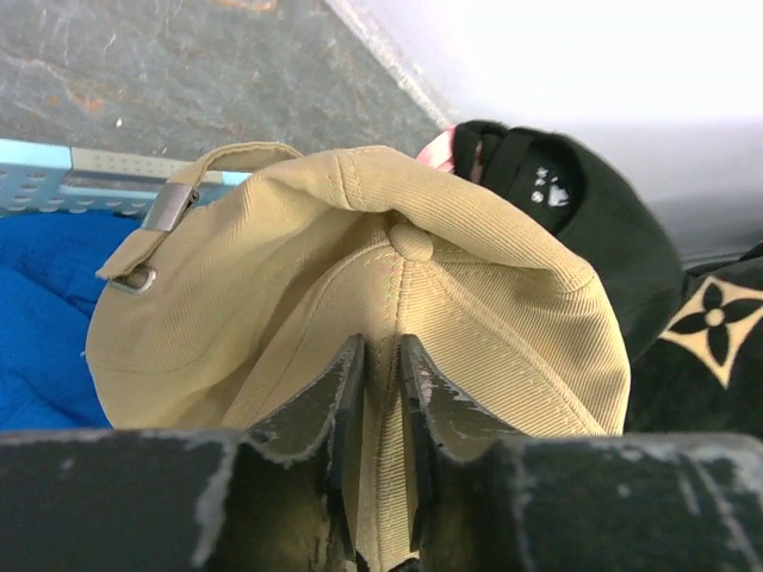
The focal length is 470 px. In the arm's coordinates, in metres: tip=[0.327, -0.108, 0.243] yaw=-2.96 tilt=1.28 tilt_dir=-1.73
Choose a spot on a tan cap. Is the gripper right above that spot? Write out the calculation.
Tan cap: pixel (335, 244)
Where the gripper would land: (115, 376)
Gap right in the picture ≈ -0.007 m (as if seen from straight overhead; perspective puts the point's pixel right of the landing spot)
Gap up in the picture ≈ 0.036 m
Picture right, in the arm's axes = (cos(yaw), sin(yaw)) = (cos(-2.96), sin(-2.96)) = (-0.984, -0.181)
Picture up, in the arm's axes = (-sin(yaw), cos(yaw)) = (0.181, -0.984)
Move = gap right × picture right + gap up × picture up = -0.007 × (-0.984, -0.181) + 0.036 × (0.181, -0.984) = (0.013, -0.034) m
Goal = tip + move = (0.327, -0.108) + (0.013, -0.034) = (0.340, -0.142) m
Distance to move = √(0.013² + (-0.034)²) = 0.036 m
Lined up (within 0.02 m)? 0.036 ≥ 0.02, so no
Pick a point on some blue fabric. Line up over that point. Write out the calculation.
Blue fabric: pixel (51, 253)
Where the gripper would land: (115, 376)
Gap right in the picture ≈ -0.051 m
Gap up in the picture ≈ 0.064 m
Picture right, in the arm's axes = (cos(yaw), sin(yaw)) = (cos(-2.96), sin(-2.96)) = (-0.984, -0.181)
Picture up, in the arm's axes = (-sin(yaw), cos(yaw)) = (0.181, -0.984)
Move = gap right × picture right + gap up × picture up = -0.051 × (-0.984, -0.181) + 0.064 × (0.181, -0.984) = (0.062, -0.054) m
Goal = tip + move = (0.327, -0.108) + (0.062, -0.054) = (0.389, -0.162) m
Distance to move = √(0.062² + (-0.054)²) = 0.082 m
Lined up already (within 0.02 m)? 0.082 ≥ 0.02, so no
